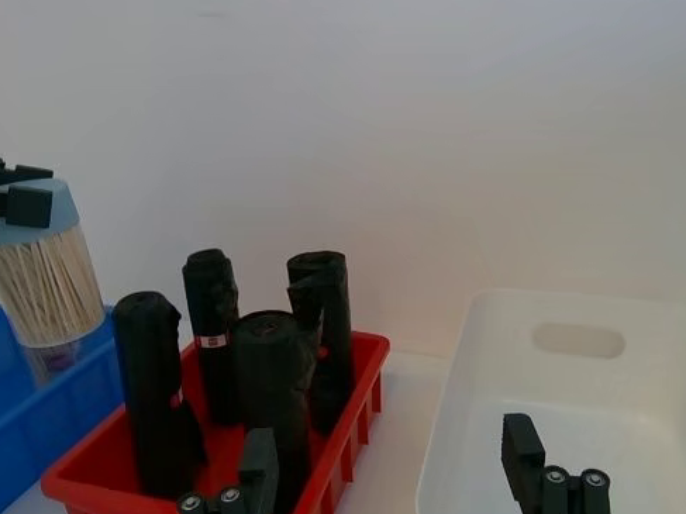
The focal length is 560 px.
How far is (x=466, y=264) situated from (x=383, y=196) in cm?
11.0

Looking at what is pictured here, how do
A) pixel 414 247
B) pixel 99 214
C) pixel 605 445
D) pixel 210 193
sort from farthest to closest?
pixel 99 214
pixel 210 193
pixel 414 247
pixel 605 445

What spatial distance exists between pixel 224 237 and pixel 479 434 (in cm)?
36.0

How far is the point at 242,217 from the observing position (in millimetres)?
636

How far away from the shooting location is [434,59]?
1.629 ft

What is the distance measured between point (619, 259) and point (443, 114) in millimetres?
215

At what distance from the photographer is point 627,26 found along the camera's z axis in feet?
1.42

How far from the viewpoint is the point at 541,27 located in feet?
1.50

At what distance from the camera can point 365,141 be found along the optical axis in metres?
0.55

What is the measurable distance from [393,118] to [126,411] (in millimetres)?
344

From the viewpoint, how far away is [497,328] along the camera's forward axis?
49.9 cm

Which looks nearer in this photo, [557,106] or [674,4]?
[674,4]

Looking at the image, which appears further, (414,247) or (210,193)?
(210,193)

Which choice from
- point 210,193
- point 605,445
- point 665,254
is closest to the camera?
point 605,445

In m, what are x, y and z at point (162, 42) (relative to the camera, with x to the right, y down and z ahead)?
(-0.185, -0.221, 0.584)

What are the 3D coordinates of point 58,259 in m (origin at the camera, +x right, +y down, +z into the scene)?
(-0.147, 0.001, 0.294)

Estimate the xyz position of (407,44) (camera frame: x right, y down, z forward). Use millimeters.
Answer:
(59, -192, 500)

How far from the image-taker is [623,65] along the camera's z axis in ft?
1.46

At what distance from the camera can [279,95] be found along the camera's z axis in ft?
1.85

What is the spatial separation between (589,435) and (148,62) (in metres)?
0.57

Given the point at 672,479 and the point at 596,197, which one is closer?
the point at 672,479

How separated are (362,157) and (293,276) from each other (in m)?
0.18

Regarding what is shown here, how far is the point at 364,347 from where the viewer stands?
1.701ft
